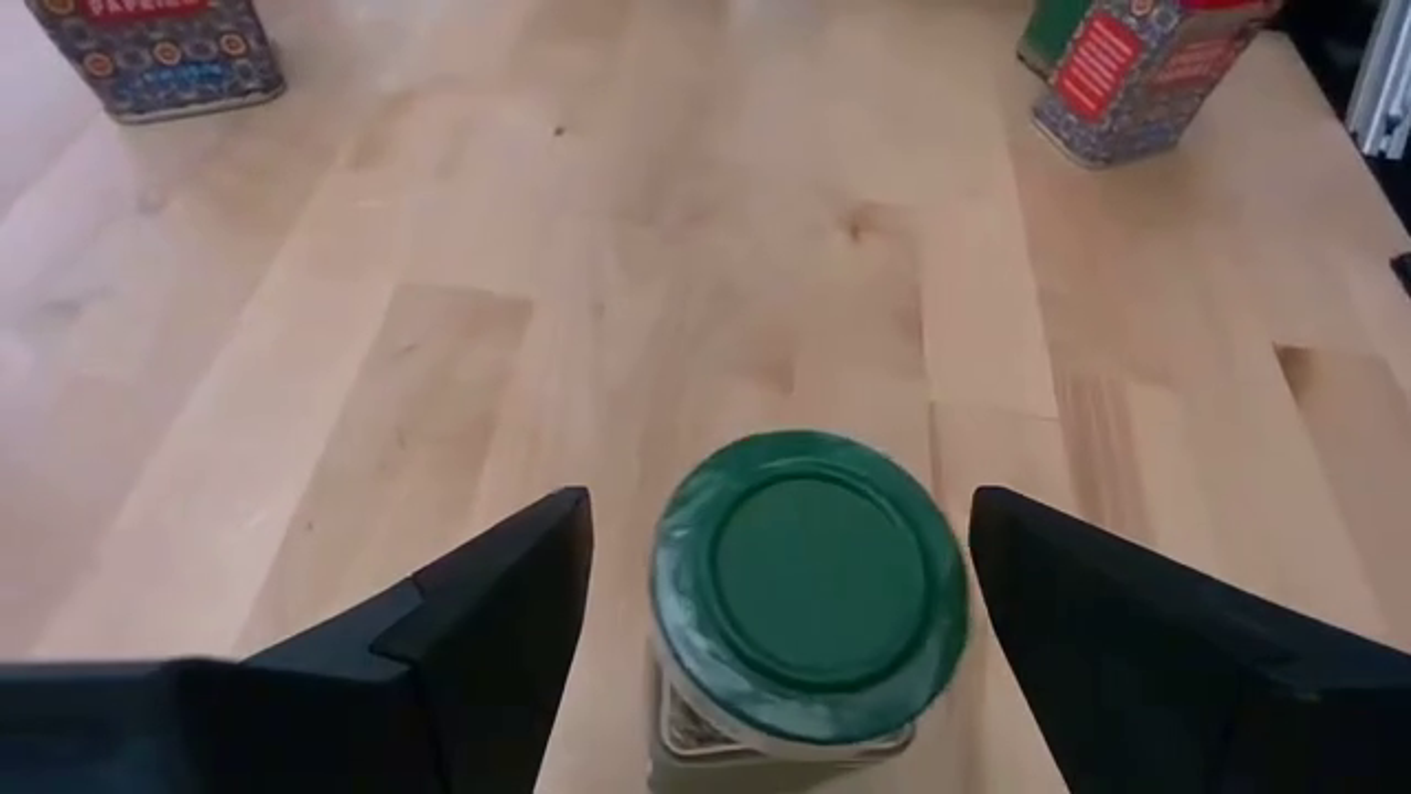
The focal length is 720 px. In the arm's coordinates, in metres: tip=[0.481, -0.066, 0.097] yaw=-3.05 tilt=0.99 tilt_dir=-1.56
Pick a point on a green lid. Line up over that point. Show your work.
Green lid: pixel (810, 578)
Going straight down, the gripper lands at: (777, 528)
Offset right in the picture ≈ 0.001 m
Offset up in the picture ≈ -0.013 m
Picture right, in the arm's axes = (cos(yaw), sin(yaw)) = (cos(-3.05), sin(-3.05)) = (-0.996, -0.091)
Picture up, in the arm's axes = (-sin(yaw), cos(yaw)) = (0.091, -0.996)
Move = offset right × picture right + offset up × picture up = 0.001 × (-0.996, -0.091) + (-0.013) × (0.091, -0.996) = (-0.002, 0.013) m
Target = tip + move = (0.481, -0.066) + (-0.002, 0.013) = (0.479, -0.053) m
Distance to move = √((-0.002)² + 0.013²) = 0.013 m
Lined up before the move (within 0.02 m)? 0.013 < 0.02, so yes
